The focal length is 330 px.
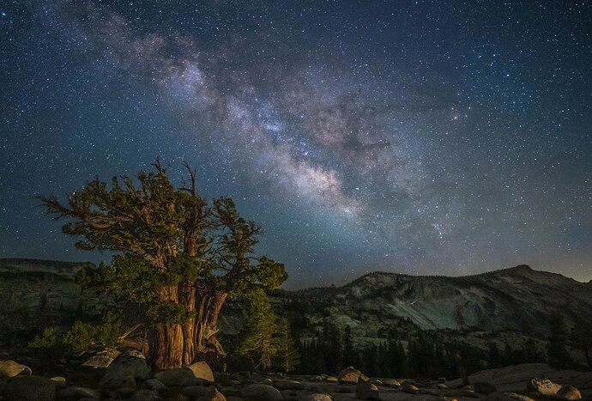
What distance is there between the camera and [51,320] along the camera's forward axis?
215ft

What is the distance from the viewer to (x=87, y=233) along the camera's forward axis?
20.3 m

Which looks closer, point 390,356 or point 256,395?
point 256,395

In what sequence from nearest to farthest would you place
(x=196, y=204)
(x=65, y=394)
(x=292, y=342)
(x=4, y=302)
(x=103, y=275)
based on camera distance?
1. (x=65, y=394)
2. (x=103, y=275)
3. (x=196, y=204)
4. (x=292, y=342)
5. (x=4, y=302)

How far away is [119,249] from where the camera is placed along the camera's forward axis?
2186cm

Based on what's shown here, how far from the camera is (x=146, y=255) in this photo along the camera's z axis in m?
21.1

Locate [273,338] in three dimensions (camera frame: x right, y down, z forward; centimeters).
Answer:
(-258, 1567, 3725)

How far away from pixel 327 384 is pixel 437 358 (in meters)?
63.4

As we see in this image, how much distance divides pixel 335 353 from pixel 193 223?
59525 mm

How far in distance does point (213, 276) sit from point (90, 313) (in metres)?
61.5

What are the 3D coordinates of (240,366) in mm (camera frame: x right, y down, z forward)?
(-7778, 23272, 46156)

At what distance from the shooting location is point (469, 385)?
30859 mm

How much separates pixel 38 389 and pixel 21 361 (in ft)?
41.5

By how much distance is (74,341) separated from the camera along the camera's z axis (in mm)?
17906

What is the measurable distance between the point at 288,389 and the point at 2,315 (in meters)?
72.9

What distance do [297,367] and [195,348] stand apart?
1774 inches

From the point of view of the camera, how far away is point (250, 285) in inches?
981

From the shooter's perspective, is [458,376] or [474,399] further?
[458,376]

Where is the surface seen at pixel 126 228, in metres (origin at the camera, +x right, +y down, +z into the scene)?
(-11.39, 1.90, 22.08)

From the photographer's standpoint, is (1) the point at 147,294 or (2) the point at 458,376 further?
(2) the point at 458,376

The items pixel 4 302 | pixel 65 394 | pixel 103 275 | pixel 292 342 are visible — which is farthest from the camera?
pixel 4 302

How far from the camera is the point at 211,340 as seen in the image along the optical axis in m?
25.1

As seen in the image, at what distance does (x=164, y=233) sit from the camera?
69.4 ft
